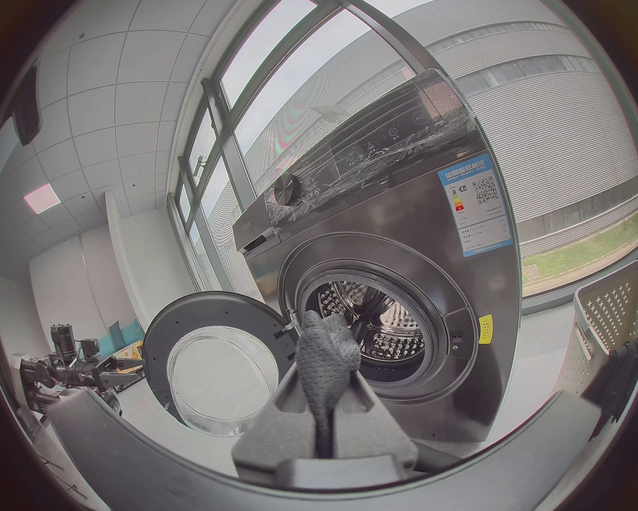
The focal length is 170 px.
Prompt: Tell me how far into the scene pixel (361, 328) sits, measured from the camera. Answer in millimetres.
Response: 620 mm from the camera.

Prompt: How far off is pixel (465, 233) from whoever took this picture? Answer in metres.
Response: I'd estimate 0.171 m.

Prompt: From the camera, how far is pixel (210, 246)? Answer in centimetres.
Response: That's 239.1 cm.

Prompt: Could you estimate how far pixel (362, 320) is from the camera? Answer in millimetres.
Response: Roughly 683 mm from the viewpoint.

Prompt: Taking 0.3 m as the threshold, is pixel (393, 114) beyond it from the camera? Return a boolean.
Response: False

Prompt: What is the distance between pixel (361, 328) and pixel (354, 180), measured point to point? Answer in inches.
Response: Close to 22.2 in.

